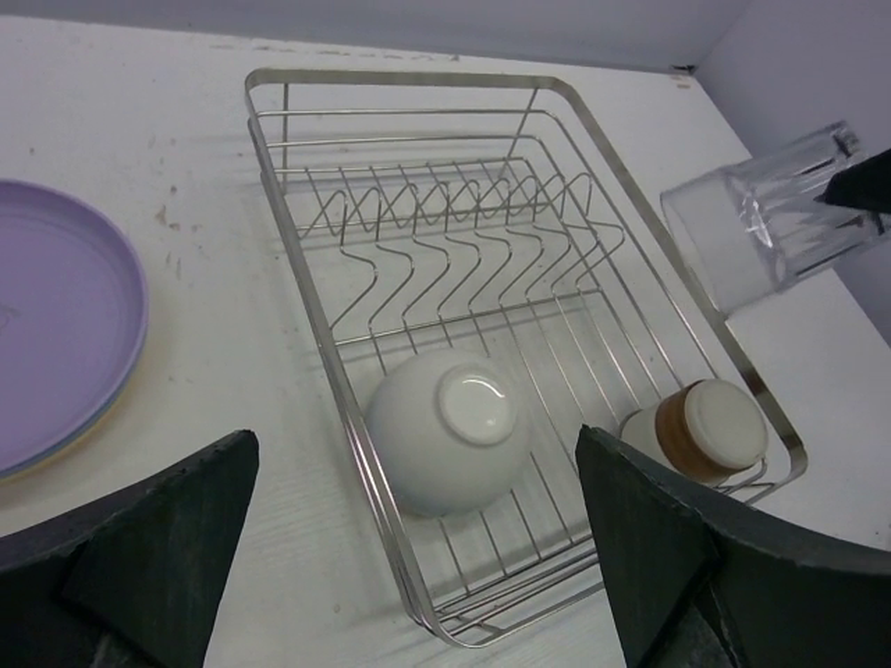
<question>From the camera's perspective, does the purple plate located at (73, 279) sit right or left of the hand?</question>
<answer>Left.</answer>
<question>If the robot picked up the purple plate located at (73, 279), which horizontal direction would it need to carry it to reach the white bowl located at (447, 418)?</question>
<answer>Right.</answer>
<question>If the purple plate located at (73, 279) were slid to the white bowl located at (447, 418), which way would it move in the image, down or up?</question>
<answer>Down.</answer>
